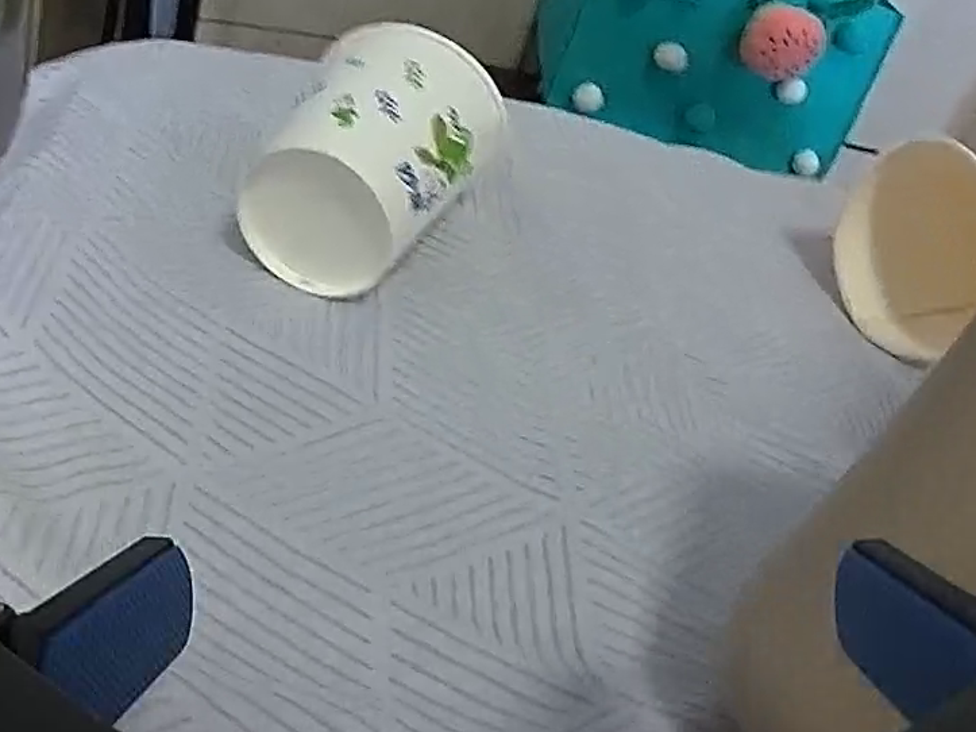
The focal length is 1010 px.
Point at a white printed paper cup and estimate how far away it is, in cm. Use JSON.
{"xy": [370, 180], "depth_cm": 28.1}
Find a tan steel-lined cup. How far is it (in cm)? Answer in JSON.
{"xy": [951, 534], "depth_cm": 16.5}
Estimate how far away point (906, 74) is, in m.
1.100
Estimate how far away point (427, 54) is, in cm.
32.4
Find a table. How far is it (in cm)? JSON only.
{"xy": [276, 480], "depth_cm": 24.1}
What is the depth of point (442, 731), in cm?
19.6
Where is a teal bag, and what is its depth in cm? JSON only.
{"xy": [714, 45], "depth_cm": 82.5}
